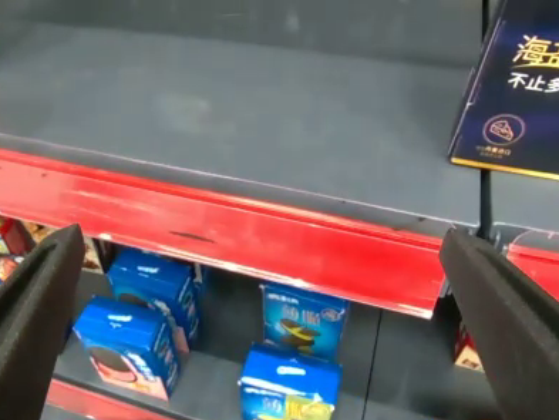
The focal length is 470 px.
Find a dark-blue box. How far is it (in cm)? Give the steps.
Pixel: (289, 382)
Edge pixels: (239, 382), (335, 407)
Apparent size = sqrt((335 - 239)**2 + (407 - 382)**2) = 99 px
Real size ~ 10.5 cm
Depth = focal length * real size / apparent size = 470 * 10.5 / 99 = 49.8 cm
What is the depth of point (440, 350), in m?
0.63
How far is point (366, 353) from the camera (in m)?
0.63
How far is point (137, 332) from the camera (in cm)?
55.5
